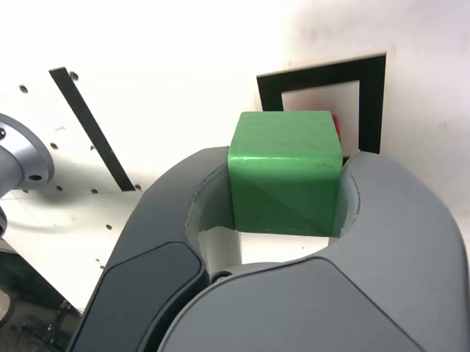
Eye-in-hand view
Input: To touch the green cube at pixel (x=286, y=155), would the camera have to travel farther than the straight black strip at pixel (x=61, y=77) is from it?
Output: No.
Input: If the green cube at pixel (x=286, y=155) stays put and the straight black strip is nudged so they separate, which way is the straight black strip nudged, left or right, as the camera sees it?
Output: Left.
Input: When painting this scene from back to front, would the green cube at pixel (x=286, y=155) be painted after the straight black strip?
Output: Yes.
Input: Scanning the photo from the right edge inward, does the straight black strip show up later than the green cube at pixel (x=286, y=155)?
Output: Yes.
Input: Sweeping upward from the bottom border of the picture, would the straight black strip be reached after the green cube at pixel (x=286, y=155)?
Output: Yes.
